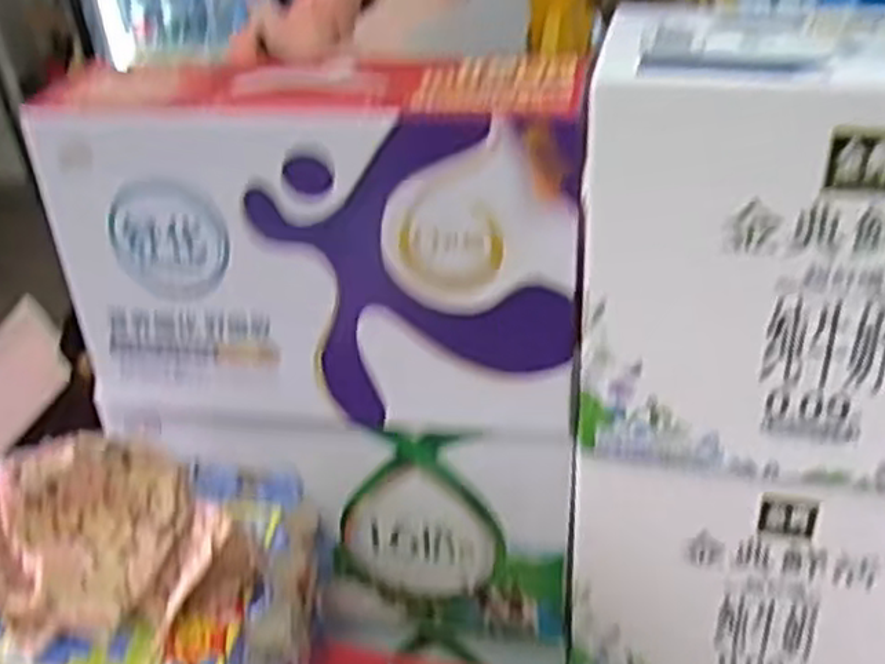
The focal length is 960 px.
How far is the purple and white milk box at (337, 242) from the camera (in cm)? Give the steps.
Edges: (46, 212), (580, 212)
Real span ≈ 34.5 cm
Span in the image = 580 - 46 = 534 px
Depth = focal length * real span / span in the image = 960 * 34.5 / 534 = 62.0 cm
